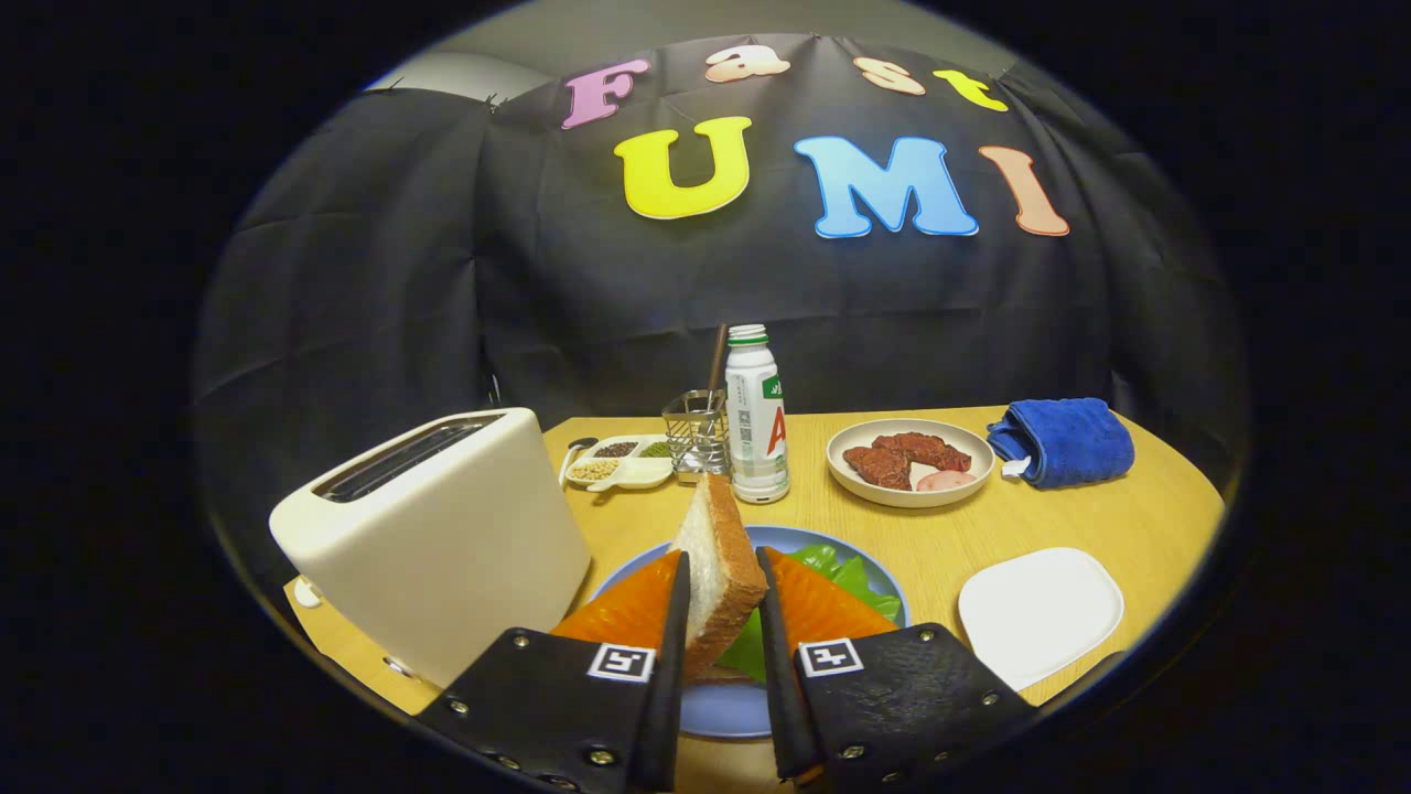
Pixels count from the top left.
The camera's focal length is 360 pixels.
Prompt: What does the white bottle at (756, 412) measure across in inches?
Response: That'd be about 2.4 inches.

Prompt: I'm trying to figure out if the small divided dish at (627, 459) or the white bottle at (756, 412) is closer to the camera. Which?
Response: The white bottle is closer to the camera.

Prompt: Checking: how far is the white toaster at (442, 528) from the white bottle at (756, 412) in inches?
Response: Just about 11.9 inches.

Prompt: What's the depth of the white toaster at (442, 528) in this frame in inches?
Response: Approximately 5.3 inches.

